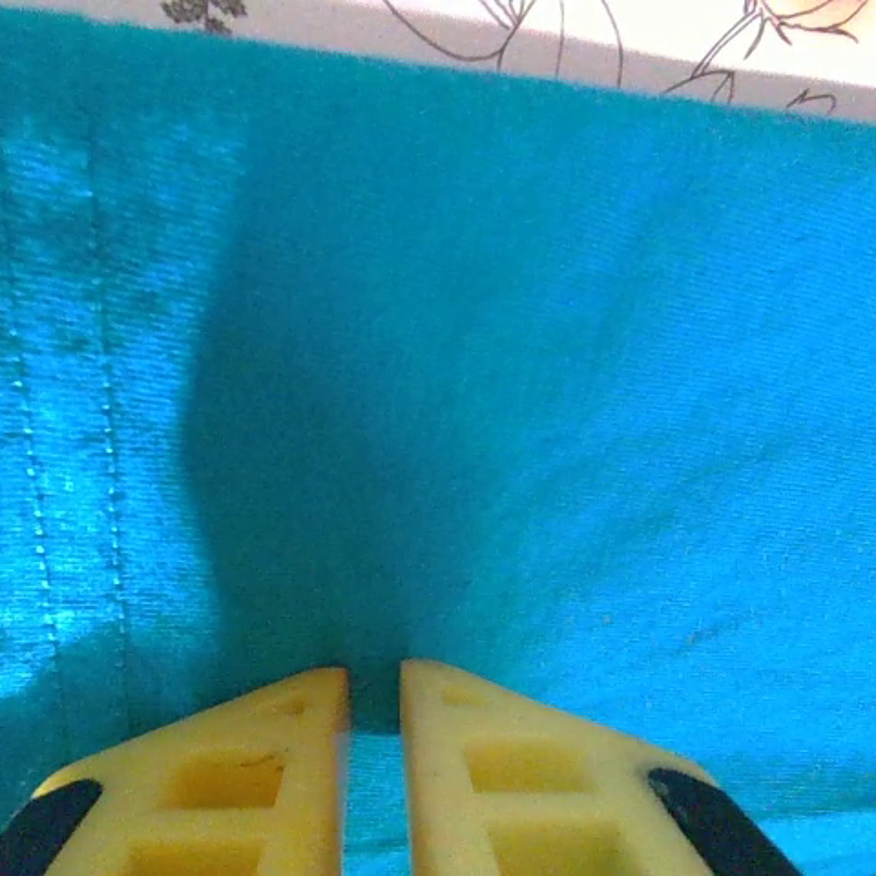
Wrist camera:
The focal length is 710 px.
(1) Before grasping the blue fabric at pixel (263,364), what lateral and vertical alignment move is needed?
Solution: Left: 1.2 cm, then up: 4.7 cm
